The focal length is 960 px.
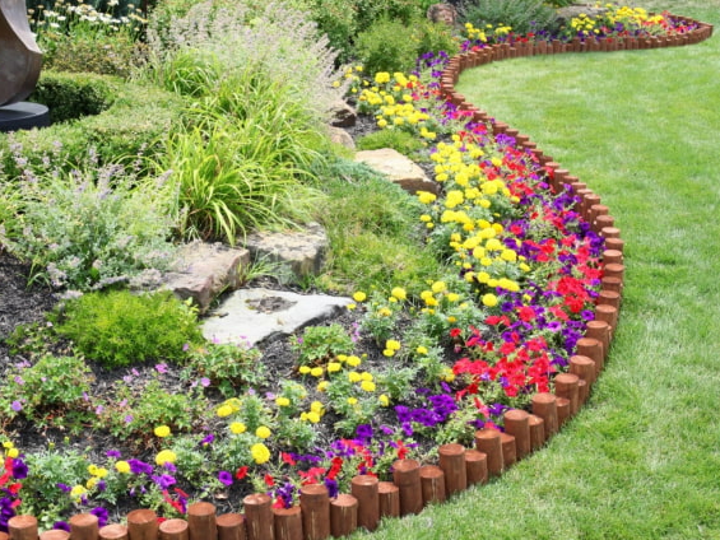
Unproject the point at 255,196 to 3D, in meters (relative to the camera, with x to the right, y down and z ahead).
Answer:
(-0.62, -0.44, 5.76)

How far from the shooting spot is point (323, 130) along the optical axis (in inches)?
281

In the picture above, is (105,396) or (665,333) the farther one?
(665,333)

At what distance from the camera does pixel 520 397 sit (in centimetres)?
408

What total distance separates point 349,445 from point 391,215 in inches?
92.4

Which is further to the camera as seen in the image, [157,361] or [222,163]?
[222,163]

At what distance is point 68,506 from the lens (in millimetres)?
3426

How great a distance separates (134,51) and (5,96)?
1.84 m

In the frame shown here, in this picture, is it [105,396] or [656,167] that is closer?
[105,396]

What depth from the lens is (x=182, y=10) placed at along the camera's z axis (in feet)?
29.3

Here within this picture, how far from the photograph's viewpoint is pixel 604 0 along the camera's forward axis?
16601 mm

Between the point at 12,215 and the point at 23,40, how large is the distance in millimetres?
1881

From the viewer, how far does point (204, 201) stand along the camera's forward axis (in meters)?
5.35

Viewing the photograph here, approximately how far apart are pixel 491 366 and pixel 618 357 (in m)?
0.66

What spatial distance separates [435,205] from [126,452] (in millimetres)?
2959

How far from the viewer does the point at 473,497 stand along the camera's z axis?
358cm

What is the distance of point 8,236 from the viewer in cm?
488

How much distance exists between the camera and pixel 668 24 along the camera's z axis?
43.2 feet

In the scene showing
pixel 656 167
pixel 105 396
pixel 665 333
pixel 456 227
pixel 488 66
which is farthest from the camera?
pixel 488 66

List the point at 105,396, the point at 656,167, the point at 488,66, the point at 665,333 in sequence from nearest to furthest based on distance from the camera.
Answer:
the point at 105,396, the point at 665,333, the point at 656,167, the point at 488,66

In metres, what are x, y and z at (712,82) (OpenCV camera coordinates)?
(3.74, -1.99, 10.17)

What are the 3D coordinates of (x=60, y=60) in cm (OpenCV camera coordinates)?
(-253, -177, 813)

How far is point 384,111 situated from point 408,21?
3859 millimetres
